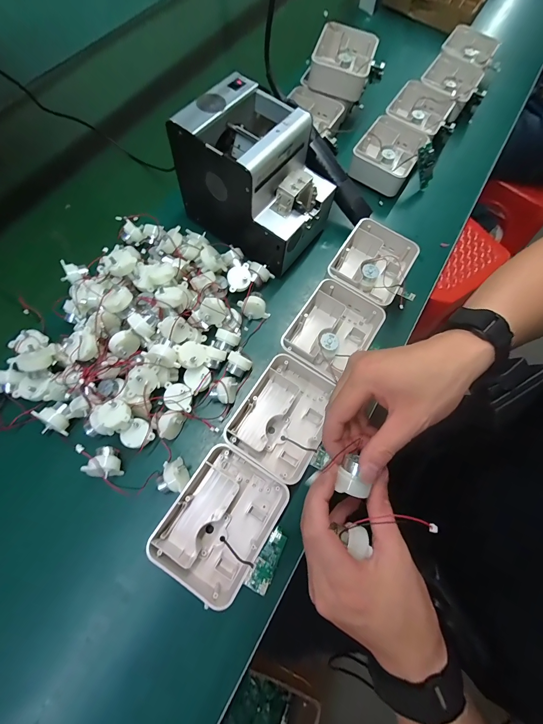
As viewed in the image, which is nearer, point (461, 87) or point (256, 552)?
point (256, 552)

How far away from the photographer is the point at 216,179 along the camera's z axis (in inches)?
14.44

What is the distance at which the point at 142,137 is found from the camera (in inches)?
33.88

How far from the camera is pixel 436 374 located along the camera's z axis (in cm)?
23.1

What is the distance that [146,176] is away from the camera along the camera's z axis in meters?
0.531

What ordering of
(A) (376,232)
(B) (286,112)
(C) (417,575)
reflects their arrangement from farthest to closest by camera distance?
1. (A) (376,232)
2. (B) (286,112)
3. (C) (417,575)

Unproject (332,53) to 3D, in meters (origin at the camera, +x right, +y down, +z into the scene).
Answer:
(0.107, -0.542, 0.531)

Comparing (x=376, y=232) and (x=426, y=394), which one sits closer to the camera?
(x=426, y=394)

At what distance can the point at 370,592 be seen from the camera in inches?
7.74

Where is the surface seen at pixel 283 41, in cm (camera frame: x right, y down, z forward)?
(3.0, -80.6, 76.1)

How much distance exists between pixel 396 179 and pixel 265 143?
257mm

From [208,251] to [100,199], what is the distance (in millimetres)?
294

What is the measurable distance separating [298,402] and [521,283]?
0.260 m

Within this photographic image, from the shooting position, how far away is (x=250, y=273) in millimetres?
422

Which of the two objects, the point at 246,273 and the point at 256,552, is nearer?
the point at 256,552

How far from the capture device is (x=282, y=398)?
0.390m

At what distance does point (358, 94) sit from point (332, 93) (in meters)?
0.046

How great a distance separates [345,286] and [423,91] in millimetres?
466

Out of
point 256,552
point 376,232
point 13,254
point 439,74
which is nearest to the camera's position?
point 256,552

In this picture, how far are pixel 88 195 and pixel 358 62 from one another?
535 mm

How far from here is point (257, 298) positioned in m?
0.406

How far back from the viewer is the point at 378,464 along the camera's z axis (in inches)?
9.14

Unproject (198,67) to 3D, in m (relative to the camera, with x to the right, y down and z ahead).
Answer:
(-0.191, -0.764, 0.785)
